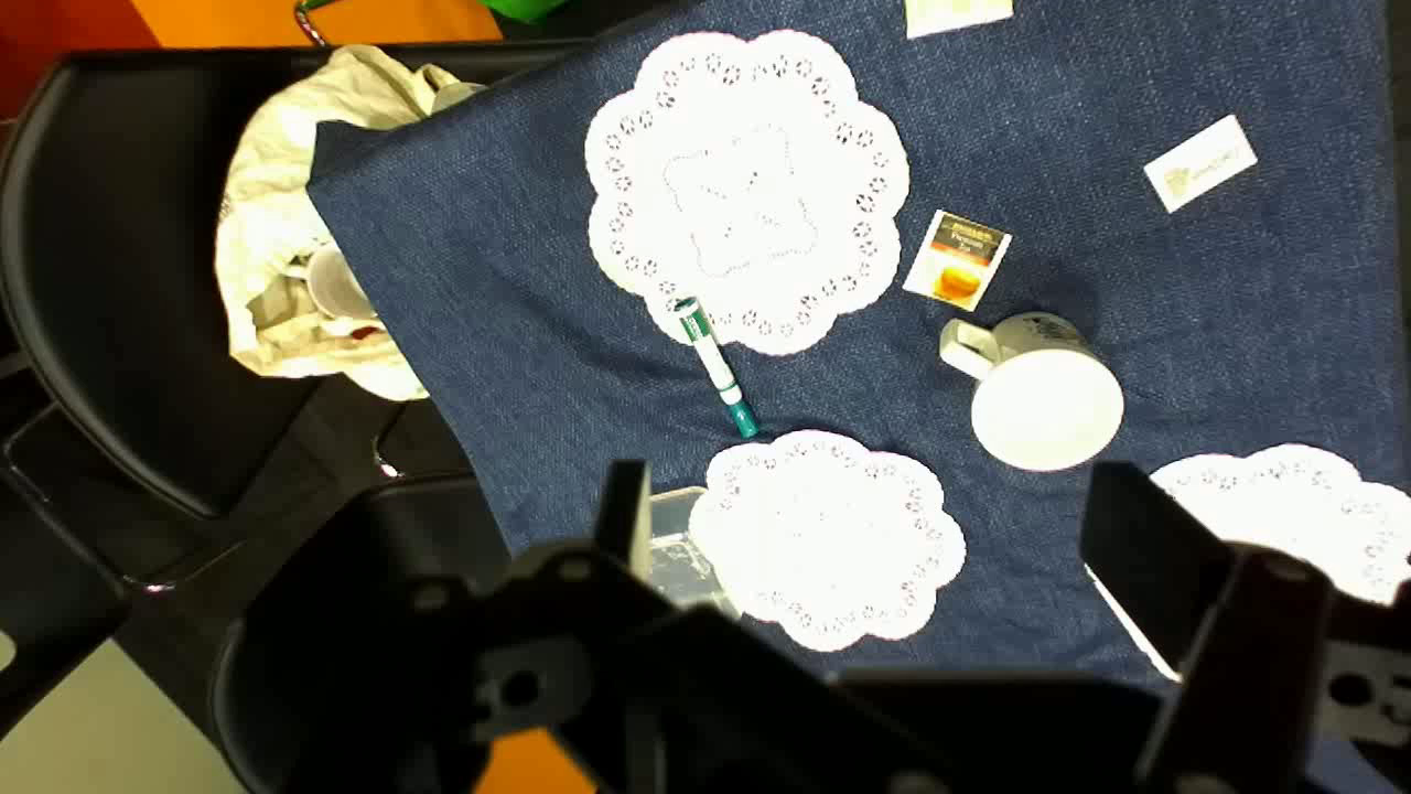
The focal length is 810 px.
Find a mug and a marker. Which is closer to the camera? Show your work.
Mug: at (1045, 406), depth ≈ 56.3 cm
Marker: at (688, 312), depth ≈ 65.9 cm
Compare the depths: 56.3 < 65.9
Closer to the camera: mug
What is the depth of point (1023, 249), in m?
0.590
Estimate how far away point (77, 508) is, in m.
1.741
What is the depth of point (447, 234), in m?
0.675
